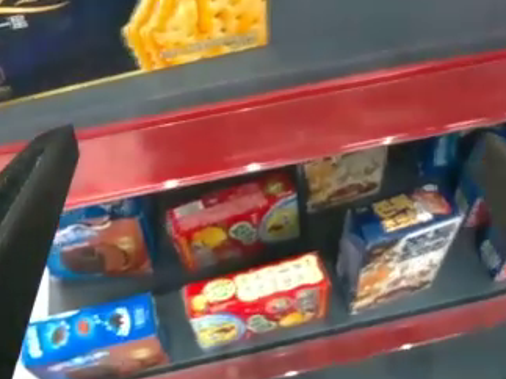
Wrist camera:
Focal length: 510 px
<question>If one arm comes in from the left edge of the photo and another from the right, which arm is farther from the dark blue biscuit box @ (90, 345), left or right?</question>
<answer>Right.</answer>
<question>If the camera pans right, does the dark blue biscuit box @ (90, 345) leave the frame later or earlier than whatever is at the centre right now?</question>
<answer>Earlier.</answer>
